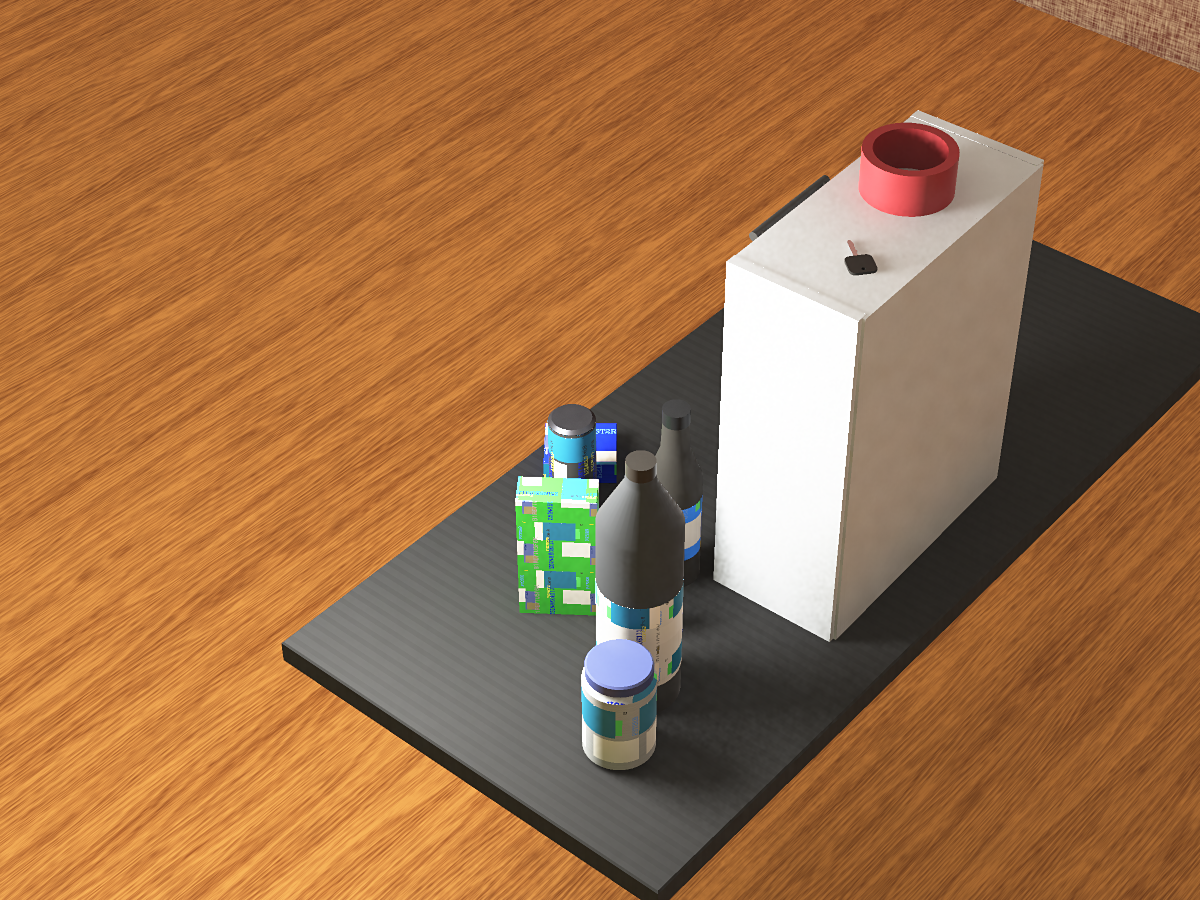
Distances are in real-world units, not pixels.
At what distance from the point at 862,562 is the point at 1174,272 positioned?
7.404ft

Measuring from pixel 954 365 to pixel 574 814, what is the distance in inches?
24.00

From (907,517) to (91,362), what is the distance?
221.1 centimetres

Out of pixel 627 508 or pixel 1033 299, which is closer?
pixel 627 508

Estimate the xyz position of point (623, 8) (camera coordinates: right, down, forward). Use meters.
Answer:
(0.054, -1.010, 5.201)

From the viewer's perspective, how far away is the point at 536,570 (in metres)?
2.409

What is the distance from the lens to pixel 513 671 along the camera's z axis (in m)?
2.387

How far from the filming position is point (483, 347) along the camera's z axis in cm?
426.0

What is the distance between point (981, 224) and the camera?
2.268m

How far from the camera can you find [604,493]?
259.8 cm

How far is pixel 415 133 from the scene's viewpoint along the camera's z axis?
4.811 meters

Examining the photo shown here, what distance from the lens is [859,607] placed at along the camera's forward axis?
7.995 feet

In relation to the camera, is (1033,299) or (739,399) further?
(1033,299)

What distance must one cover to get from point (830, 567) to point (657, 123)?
261.9 cm

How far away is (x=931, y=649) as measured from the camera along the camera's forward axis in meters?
3.665

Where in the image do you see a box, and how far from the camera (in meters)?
(556, 545), 2.383 meters

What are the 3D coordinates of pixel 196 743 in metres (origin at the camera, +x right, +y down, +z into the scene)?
(-0.625, 0.454, 3.518)

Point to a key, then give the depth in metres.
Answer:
(859,262), 2.202 metres

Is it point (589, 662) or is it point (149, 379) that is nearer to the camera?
point (589, 662)
